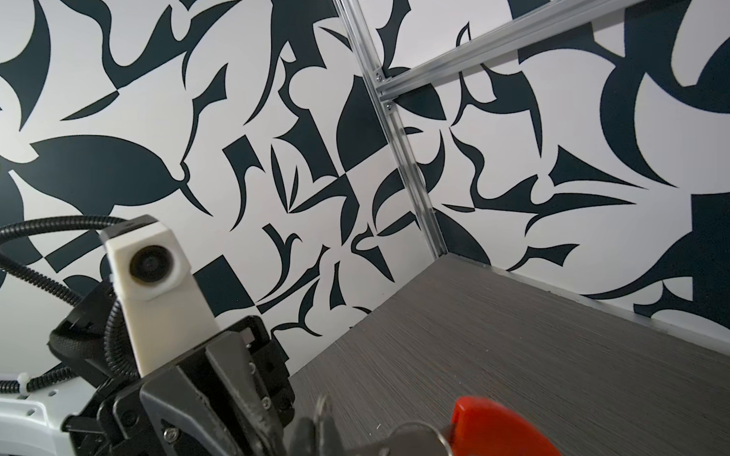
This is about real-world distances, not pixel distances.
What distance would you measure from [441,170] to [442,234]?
0.19m

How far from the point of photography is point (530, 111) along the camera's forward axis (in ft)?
1.76

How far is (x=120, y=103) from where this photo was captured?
0.54 meters

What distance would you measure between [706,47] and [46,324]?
3.221ft

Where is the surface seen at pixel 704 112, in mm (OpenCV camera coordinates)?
(340, -108, 393)

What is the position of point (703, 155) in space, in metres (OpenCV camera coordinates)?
(0.356, -0.071, 0.411)

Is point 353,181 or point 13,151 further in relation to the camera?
point 353,181

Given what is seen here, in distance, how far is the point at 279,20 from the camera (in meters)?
0.66

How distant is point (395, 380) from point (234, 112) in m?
0.57

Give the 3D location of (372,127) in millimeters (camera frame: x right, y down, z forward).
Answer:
(11, -221, 794)

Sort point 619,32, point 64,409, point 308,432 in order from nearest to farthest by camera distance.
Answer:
point 308,432, point 64,409, point 619,32

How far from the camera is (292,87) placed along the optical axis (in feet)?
2.26

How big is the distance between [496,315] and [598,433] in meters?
0.23

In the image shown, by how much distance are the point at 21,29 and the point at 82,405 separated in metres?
0.59

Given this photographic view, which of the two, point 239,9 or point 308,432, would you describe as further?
point 239,9

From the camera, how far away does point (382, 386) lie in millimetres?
586

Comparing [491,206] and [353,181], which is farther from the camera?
[353,181]

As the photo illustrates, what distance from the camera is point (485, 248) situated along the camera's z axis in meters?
0.78

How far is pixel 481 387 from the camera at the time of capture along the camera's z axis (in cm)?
51.7

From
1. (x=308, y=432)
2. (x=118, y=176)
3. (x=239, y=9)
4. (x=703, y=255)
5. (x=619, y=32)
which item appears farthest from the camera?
(x=239, y=9)

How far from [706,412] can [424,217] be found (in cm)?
56.3

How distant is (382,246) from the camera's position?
0.86m

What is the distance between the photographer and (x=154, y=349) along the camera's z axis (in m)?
0.17
